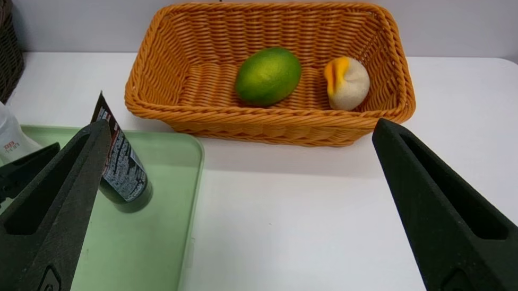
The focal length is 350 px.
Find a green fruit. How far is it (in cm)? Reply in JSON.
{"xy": [270, 71], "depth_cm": 39.6}
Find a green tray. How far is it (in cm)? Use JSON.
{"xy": [129, 270], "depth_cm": 34.6}
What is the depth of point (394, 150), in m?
0.105
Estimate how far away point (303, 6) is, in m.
0.431
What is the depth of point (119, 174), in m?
0.322
